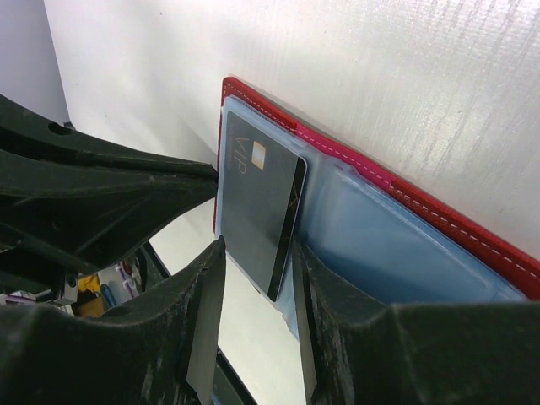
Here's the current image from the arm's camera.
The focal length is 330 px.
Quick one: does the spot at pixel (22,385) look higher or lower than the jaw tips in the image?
Lower.
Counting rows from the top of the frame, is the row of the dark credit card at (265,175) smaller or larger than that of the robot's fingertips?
Smaller.
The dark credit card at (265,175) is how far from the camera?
About 5.7 inches.
